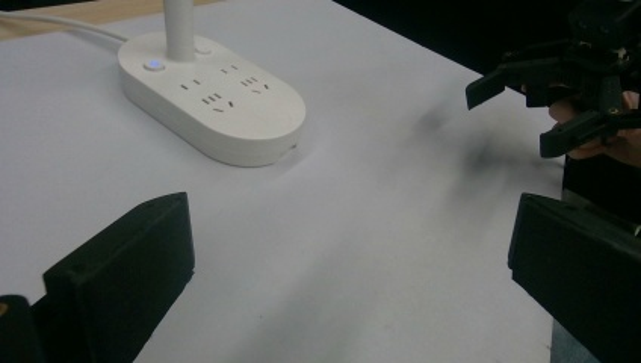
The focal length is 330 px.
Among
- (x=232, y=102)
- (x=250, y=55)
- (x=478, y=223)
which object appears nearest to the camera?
(x=232, y=102)

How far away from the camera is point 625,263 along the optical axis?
61 millimetres

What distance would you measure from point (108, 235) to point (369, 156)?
0.264m

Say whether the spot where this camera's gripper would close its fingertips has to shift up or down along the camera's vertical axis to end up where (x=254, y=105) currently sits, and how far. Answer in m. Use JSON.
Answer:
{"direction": "up", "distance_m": 0.071}

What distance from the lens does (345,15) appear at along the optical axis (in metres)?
0.543

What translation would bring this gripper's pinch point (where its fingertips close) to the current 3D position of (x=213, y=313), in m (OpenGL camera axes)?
(-0.070, -0.067, -0.072)

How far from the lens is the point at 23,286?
0.171 m

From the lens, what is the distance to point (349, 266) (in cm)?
22.8

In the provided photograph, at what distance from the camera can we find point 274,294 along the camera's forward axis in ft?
0.662

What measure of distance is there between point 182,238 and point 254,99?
0.214m

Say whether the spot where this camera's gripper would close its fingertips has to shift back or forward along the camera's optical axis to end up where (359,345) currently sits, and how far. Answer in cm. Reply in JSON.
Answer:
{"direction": "forward", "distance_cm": 8.0}

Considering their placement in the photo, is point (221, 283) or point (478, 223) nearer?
point (221, 283)

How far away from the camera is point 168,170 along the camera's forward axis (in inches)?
9.61

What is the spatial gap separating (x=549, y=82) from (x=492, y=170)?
0.098 metres

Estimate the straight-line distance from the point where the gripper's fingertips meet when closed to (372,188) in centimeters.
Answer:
17.6

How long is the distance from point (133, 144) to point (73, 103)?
0.222 ft

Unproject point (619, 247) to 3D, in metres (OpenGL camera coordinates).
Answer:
(0.056, -0.012, -0.062)

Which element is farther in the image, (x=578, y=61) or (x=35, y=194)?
(x=578, y=61)

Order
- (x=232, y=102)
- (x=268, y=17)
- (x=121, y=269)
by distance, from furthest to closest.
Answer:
1. (x=268, y=17)
2. (x=232, y=102)
3. (x=121, y=269)

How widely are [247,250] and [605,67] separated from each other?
0.300 metres

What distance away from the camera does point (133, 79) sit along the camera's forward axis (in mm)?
261

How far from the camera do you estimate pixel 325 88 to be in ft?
1.236

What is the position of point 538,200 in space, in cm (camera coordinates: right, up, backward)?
(5.3, -0.5, -7.9)

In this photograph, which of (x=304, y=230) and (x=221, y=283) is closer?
(x=221, y=283)

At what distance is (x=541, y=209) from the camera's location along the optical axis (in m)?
0.076

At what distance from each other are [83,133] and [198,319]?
17.2 centimetres

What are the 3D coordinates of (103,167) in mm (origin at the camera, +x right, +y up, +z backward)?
(-154, 10, -231)
